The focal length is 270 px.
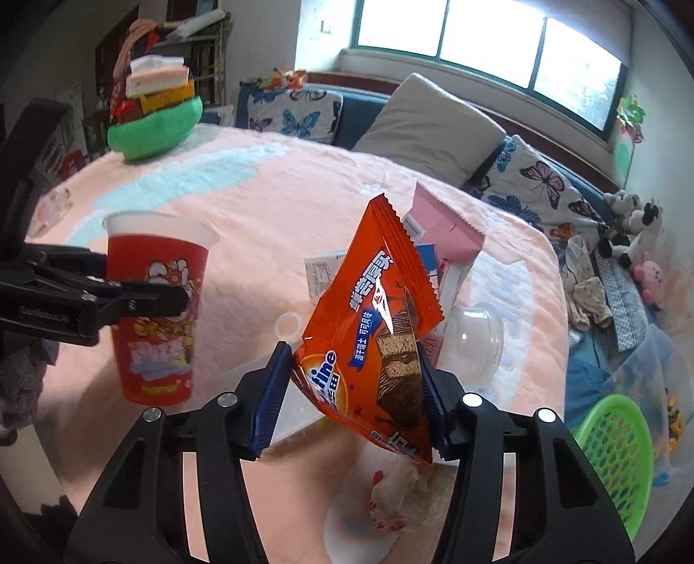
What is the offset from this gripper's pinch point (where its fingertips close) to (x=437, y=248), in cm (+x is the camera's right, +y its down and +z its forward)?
(5.5, -5.6, 3.3)

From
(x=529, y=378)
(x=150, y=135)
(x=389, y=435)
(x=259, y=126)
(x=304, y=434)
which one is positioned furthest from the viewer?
(x=259, y=126)

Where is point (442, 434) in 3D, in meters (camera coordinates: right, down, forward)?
(0.028, 0.047, 0.068)

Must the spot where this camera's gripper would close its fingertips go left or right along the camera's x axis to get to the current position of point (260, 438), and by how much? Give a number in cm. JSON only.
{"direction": "left", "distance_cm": 2.7}

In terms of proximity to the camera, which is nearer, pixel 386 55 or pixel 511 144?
pixel 511 144

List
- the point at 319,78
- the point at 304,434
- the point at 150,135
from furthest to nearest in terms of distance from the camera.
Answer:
1. the point at 319,78
2. the point at 150,135
3. the point at 304,434

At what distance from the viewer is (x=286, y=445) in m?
0.154

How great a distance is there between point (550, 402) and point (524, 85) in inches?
80.47

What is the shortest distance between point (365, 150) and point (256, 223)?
93.4 centimetres

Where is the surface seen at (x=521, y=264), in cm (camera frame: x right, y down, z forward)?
(25.0, -2.3, 33.2)

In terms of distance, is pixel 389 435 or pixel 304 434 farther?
pixel 304 434

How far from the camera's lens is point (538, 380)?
20.2cm

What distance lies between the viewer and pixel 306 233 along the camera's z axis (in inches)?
12.27

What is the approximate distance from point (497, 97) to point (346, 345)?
1.938m

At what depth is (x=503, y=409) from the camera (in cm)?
18.3

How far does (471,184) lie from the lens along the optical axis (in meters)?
1.015

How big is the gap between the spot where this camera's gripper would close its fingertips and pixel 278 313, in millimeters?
119

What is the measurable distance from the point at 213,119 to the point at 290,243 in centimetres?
167.5

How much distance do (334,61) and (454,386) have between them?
215.7 cm

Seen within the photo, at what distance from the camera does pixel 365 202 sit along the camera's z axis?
14.97 inches

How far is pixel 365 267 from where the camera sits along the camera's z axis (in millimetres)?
101

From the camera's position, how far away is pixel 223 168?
0.431m

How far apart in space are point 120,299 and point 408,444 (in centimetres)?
13.6

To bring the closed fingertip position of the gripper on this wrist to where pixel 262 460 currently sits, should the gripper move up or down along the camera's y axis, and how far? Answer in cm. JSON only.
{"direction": "down", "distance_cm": 8.5}

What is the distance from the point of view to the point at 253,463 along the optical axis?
14.0cm

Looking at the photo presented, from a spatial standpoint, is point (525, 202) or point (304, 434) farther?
point (525, 202)

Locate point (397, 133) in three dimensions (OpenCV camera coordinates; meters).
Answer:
(0.203, -0.611, 0.989)
